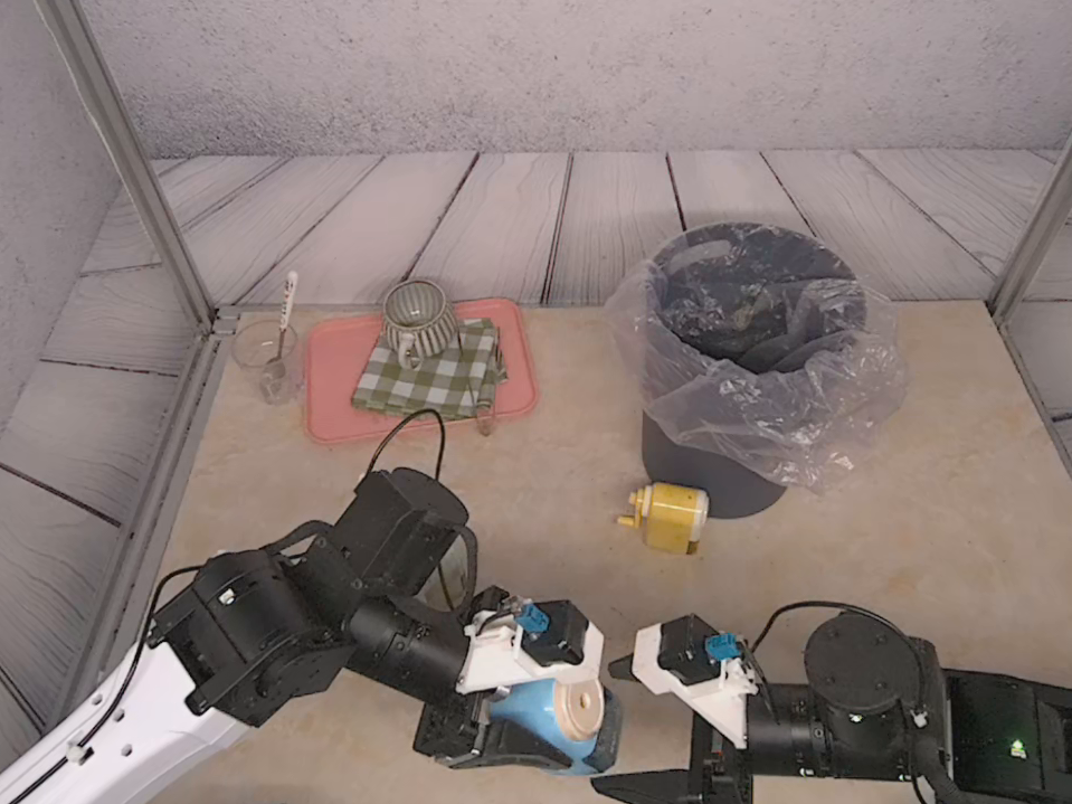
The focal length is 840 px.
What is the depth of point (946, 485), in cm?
104.5
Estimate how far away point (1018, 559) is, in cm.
97.6
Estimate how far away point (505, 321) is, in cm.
122.2
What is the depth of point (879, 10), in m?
0.941
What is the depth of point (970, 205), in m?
1.144
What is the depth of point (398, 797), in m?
0.814
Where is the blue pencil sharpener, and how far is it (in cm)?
(569, 713), 55.6 cm
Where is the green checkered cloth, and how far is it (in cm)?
(465, 379), 112.7 cm
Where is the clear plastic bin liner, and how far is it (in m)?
(757, 337), 0.991 m
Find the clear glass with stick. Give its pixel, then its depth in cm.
(269, 346), 112.6 cm
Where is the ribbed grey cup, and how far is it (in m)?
(420, 327), 1.112 m
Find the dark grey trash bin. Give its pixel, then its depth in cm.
(750, 330), 97.4 cm
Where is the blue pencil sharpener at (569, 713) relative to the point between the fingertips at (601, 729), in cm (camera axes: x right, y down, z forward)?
-2.3, -2.7, -3.9
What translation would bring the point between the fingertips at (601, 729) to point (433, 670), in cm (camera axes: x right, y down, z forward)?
-10.9, -6.5, -6.5
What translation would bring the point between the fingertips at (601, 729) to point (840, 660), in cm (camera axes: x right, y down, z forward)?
12.9, -8.9, -11.7
